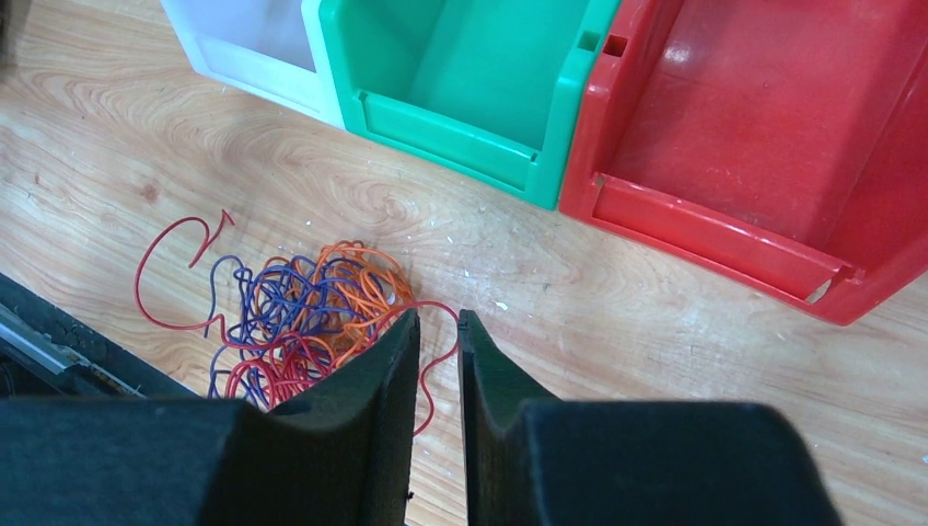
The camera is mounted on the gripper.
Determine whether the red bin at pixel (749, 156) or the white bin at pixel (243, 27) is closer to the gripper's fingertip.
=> the red bin
